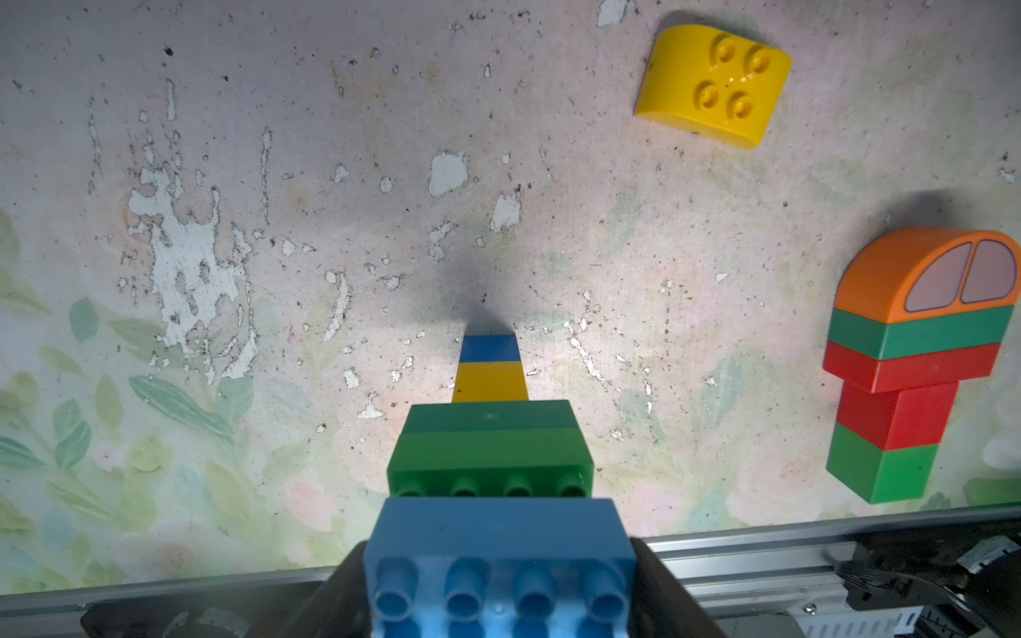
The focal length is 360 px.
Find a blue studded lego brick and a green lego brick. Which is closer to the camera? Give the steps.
Blue studded lego brick: pixel (476, 568), depth: about 7.3 cm
Green lego brick: pixel (884, 477), depth: about 21.5 cm
Depths: 7.3 < 21.5
Closer to the camera: blue studded lego brick
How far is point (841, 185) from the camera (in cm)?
18.9
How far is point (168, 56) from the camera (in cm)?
16.6
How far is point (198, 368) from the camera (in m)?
0.22
